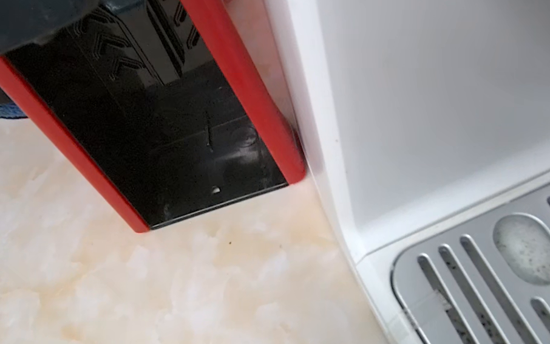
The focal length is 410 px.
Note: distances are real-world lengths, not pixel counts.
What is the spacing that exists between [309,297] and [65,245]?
0.163 metres

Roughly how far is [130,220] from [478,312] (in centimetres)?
18.0

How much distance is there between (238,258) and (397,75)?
0.420ft

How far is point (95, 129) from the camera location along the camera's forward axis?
0.198 meters

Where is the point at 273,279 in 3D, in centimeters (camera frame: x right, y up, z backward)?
(-0.1, -5.1, -20.1)

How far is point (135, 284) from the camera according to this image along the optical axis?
223 mm

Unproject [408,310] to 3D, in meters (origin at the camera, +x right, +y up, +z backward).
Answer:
(0.051, -0.050, -0.154)

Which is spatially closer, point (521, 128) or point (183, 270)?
point (521, 128)

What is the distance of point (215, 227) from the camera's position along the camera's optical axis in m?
0.228

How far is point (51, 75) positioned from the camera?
17.2cm

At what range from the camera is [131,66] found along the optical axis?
197 mm

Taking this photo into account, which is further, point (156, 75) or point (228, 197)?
point (228, 197)

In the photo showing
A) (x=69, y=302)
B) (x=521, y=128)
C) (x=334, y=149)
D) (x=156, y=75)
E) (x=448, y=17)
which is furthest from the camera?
(x=69, y=302)

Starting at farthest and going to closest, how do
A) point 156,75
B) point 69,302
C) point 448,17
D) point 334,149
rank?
point 69,302 → point 156,75 → point 334,149 → point 448,17

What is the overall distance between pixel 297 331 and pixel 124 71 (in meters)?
0.141

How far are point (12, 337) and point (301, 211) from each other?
183 mm

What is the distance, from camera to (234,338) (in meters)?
0.190

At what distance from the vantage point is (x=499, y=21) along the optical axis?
0.392 feet

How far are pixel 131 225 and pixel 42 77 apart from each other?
92mm

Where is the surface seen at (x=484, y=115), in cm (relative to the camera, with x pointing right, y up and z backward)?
(7.2, 1.7, -14.5)

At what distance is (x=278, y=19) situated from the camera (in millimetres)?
122

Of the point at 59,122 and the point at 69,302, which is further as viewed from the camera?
the point at 69,302

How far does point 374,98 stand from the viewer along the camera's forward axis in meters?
0.123
